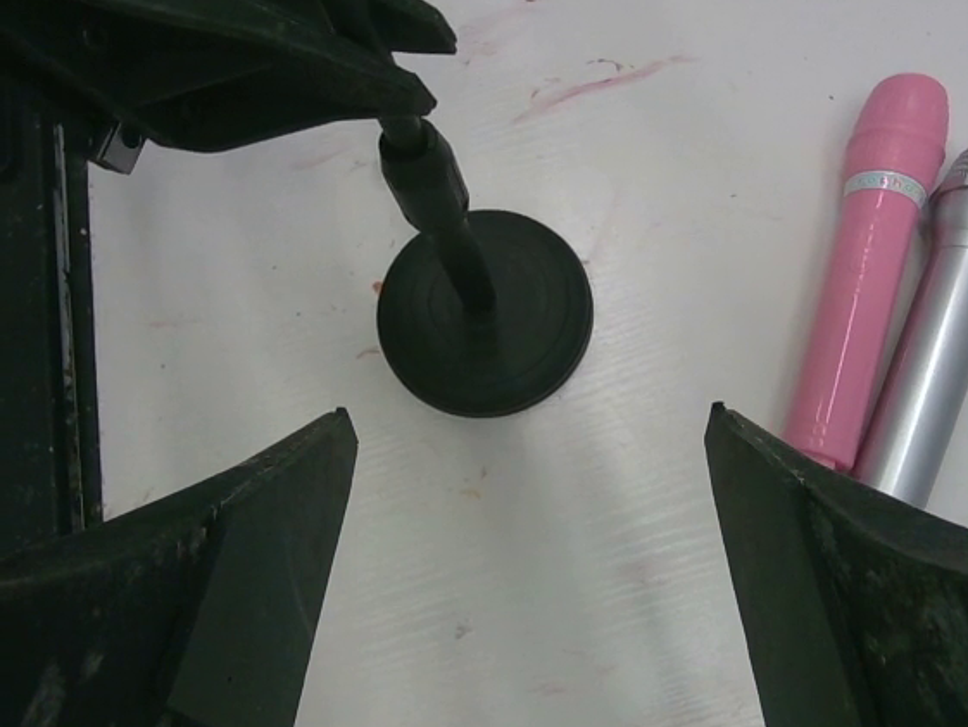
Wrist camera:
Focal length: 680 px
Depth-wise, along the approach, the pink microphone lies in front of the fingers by 19.5 centimetres.
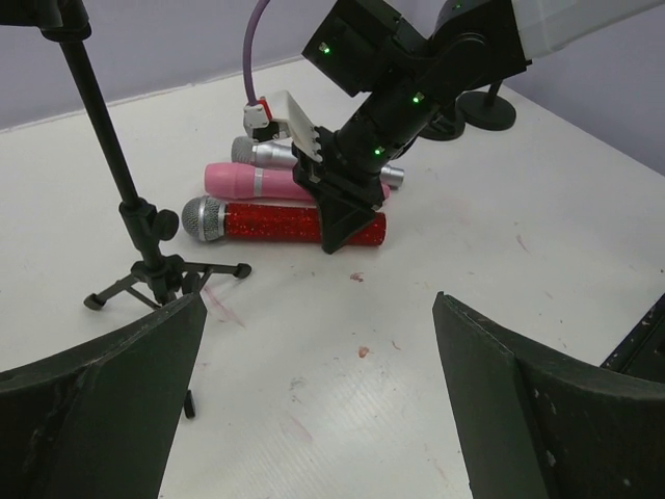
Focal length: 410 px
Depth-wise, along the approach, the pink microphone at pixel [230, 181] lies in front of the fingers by 30.8 centimetres.
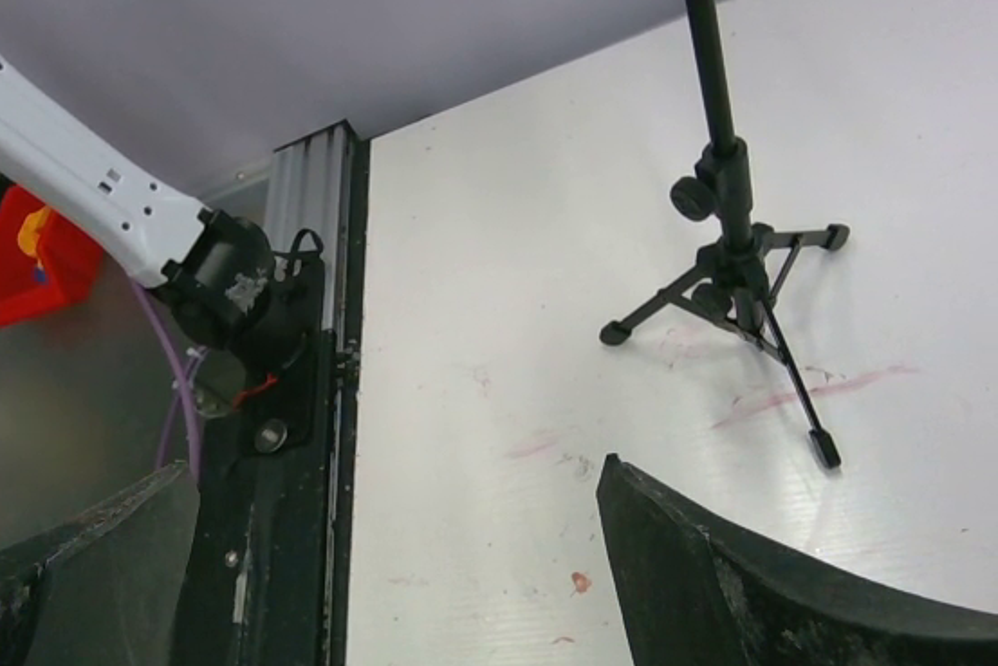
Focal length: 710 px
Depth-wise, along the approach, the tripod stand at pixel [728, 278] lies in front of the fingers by 20.6 centimetres.
